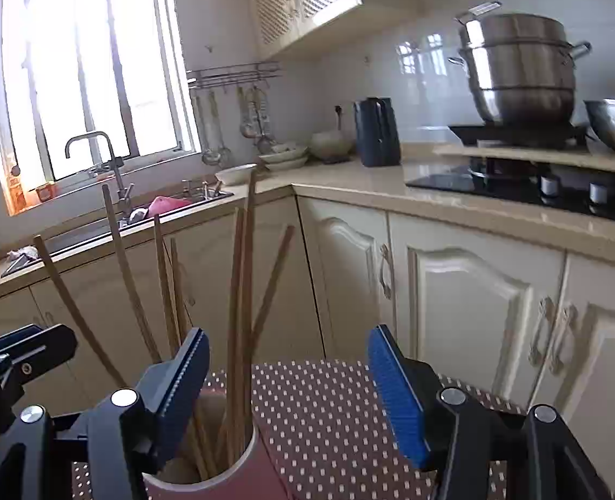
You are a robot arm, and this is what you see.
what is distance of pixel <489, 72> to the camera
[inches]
Approximately 22.2 inches.
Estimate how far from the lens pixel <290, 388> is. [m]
I'd say 0.346 meters.
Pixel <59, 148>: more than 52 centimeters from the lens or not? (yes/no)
Yes.
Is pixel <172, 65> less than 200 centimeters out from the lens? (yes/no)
Yes.
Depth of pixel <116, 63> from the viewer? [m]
Depth: 1.193 meters.
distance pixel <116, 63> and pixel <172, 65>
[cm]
Roughly 28.1 centimeters in a straight line.
